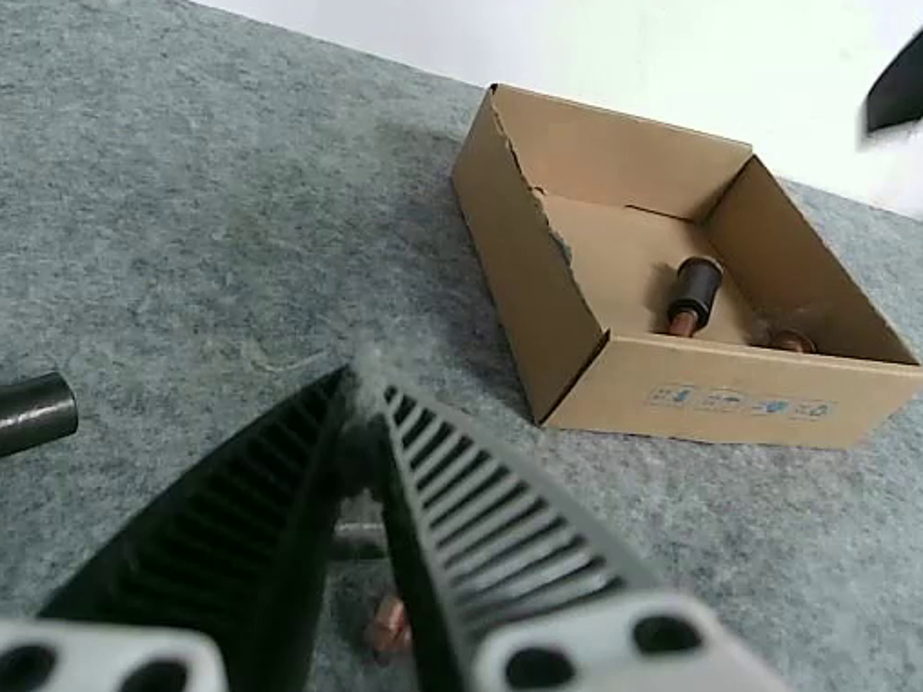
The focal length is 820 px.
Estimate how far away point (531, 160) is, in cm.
39.5
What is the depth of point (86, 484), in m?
0.215
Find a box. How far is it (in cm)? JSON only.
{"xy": [585, 358], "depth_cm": 26.7}
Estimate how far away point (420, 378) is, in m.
0.288
